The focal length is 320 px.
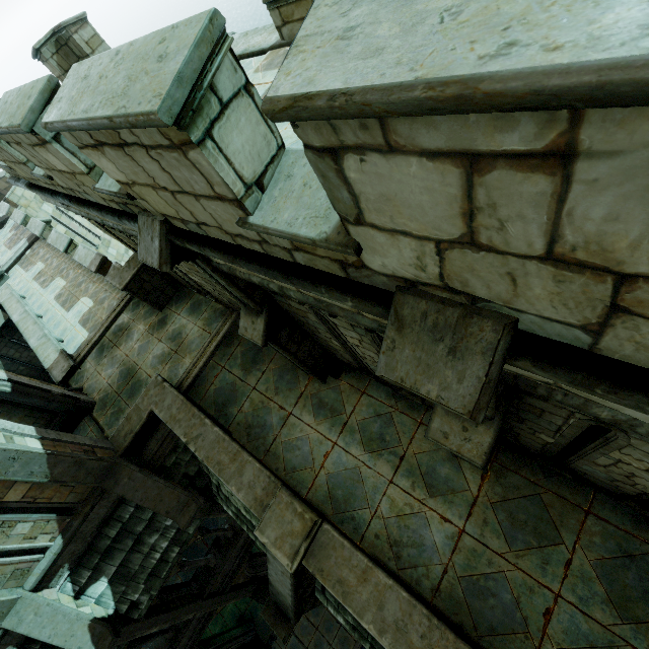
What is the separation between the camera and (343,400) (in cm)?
698

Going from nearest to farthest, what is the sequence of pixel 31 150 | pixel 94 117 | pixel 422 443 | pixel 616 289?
pixel 616 289
pixel 94 117
pixel 31 150
pixel 422 443

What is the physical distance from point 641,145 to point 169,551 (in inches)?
441

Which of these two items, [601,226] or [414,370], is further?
[414,370]

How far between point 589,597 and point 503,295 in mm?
5422

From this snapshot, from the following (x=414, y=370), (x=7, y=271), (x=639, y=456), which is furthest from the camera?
(x=7, y=271)

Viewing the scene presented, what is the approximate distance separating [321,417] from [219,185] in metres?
5.75

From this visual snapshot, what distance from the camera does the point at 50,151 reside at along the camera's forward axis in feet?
12.1

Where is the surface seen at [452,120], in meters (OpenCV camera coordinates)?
(0.35, -0.56, 0.88)

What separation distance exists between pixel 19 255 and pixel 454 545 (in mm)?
26735

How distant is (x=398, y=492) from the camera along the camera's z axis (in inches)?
227

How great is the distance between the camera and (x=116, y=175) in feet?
10.2

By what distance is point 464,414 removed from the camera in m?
1.74

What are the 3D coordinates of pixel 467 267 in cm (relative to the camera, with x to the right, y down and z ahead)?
(62, -25, 141)

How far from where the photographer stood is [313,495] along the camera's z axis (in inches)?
249

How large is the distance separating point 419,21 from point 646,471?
13.7ft

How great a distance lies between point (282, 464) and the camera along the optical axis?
687 cm

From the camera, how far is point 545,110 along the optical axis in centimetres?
72

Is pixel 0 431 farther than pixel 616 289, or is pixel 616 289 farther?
pixel 0 431

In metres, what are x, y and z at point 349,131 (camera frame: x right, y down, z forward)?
(0.09, -0.66, 1.11)

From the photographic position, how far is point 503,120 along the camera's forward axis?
81 centimetres

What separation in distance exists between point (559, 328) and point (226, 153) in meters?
2.02

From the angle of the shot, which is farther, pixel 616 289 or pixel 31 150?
pixel 31 150
